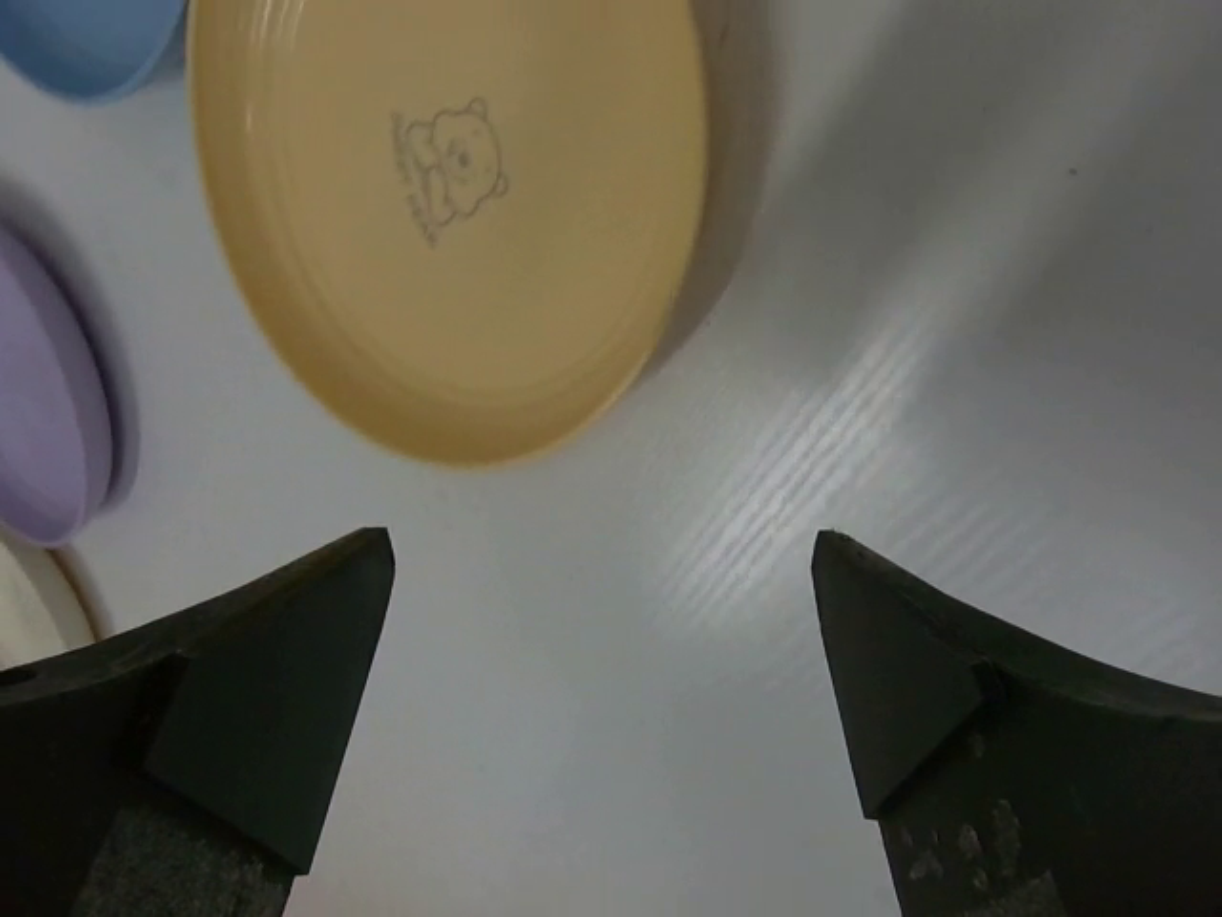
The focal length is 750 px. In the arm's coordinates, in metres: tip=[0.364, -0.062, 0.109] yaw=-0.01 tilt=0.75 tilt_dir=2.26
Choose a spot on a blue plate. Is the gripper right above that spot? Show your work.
Blue plate: pixel (86, 46)
Where the gripper would land: (769, 435)
Gap right in the image ≈ -0.303 m
Gap up in the image ≈ 0.130 m
Image right, in the arm's axes = (cos(yaw), sin(yaw)) = (cos(-0.01), sin(-0.01)) = (1.000, -0.010)
Image up, in the arm's axes = (-sin(yaw), cos(yaw)) = (0.010, 1.000)
Move = gap right * image right + gap up * image up = -0.303 * (1.000, -0.010) + 0.130 * (0.010, 1.000) = (-0.302, 0.133) m
Target = tip + move = (0.364, -0.062) + (-0.302, 0.133) = (0.062, 0.071) m
Length of the move = sqrt((-0.302)^2 + 0.133^2) = 0.330 m
Lined up (within 0.02 m)? 0.330 >= 0.02, so no
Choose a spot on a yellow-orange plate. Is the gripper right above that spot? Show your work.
Yellow-orange plate: pixel (459, 209)
Where the gripper would land: (769, 435)
Gap right in the image ≈ -0.110 m
Gap up in the image ≈ 0.064 m
Image right, in the arm's axes = (cos(yaw), sin(yaw)) = (cos(-0.01), sin(-0.01)) = (1.000, -0.010)
Image up, in the arm's axes = (-sin(yaw), cos(yaw)) = (0.010, 1.000)
Move = gap right * image right + gap up * image up = -0.110 * (1.000, -0.010) + 0.064 * (0.010, 1.000) = (-0.109, 0.065) m
Target = tip + move = (0.364, -0.062) + (-0.109, 0.065) = (0.255, 0.003) m
Length of the move = sqrt((-0.109)^2 + 0.065^2) = 0.127 m
Lined up (within 0.02 m)? 0.127 >= 0.02, so no
